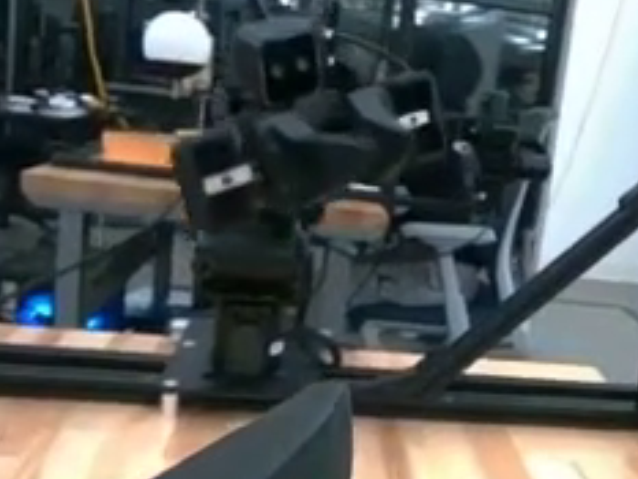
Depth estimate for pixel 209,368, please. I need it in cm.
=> Roughly 76 centimeters from the viewpoint.
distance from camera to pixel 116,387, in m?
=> Its depth is about 0.74 meters.
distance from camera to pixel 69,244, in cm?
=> Roughly 210 centimeters from the viewpoint.
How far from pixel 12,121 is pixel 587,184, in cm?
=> Approximately 259 centimeters.
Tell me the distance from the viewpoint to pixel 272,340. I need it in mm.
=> The depth is 744 millimeters.
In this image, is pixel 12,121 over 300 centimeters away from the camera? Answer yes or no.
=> Yes
